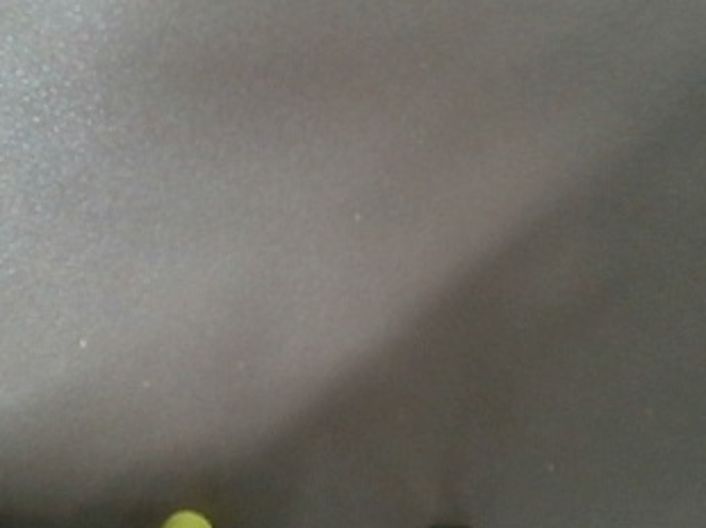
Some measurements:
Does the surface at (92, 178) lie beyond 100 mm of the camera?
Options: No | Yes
Yes
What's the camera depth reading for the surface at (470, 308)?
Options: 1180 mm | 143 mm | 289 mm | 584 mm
143 mm
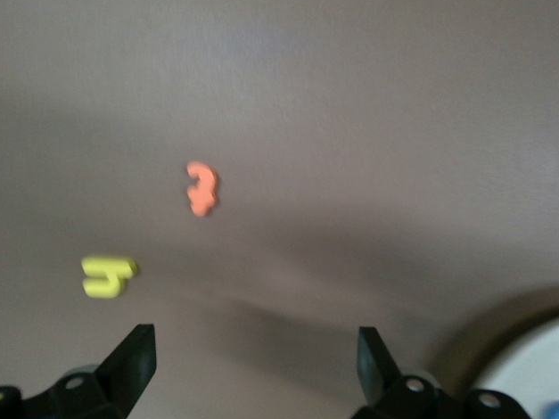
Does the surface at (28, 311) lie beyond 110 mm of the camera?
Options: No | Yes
Yes
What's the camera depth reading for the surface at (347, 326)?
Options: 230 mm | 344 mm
230 mm
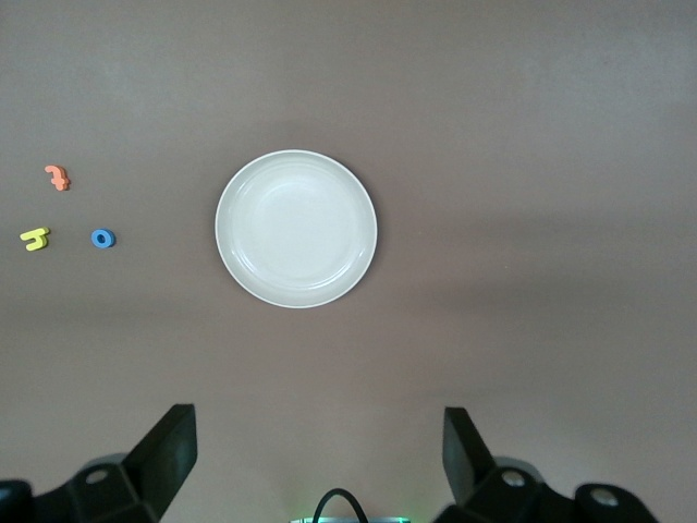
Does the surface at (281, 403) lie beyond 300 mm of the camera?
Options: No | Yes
Yes
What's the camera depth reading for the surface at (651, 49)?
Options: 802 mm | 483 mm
483 mm
